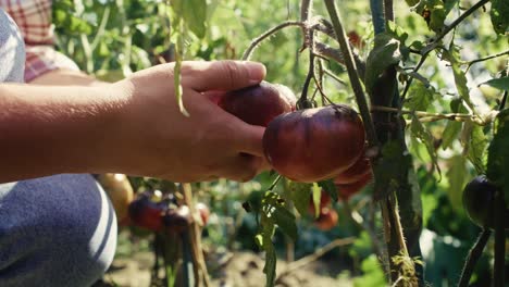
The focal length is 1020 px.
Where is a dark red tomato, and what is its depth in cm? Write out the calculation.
Position in the image: (314, 142)
Edges: (264, 153), (363, 132)
Size in pixels = sqrt((363 - 264)^2 + (153 - 132)^2) = 101 px
True size: about 7.3 cm
Distance = focal length * true size / size in pixels = 1020 * 7.3 / 101 = 73.7 cm
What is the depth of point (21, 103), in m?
0.740
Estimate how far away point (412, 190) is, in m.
0.708
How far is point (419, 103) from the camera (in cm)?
82.6
